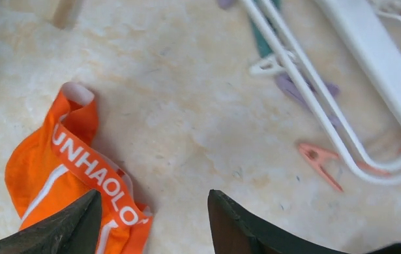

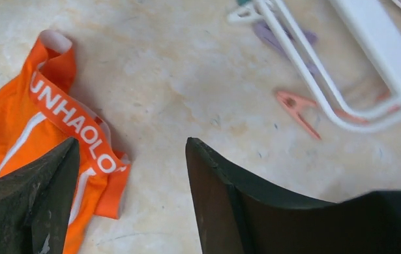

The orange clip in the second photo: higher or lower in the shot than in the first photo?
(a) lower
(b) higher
b
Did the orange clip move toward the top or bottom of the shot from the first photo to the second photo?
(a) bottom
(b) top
b
